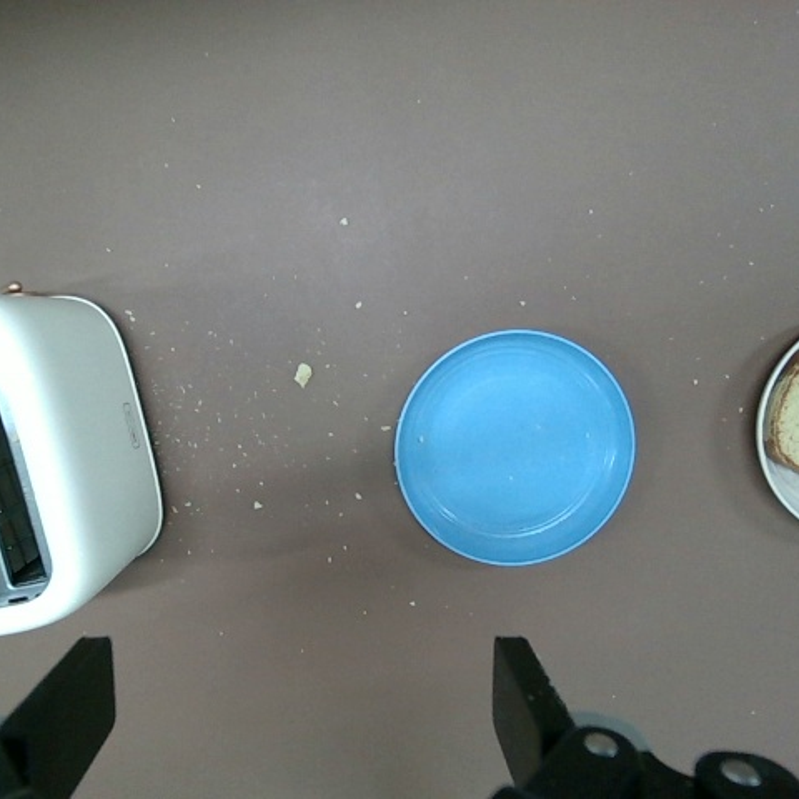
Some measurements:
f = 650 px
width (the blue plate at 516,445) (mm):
200
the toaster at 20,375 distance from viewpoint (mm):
398
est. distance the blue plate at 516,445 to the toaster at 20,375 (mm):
382
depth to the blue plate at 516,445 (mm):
550
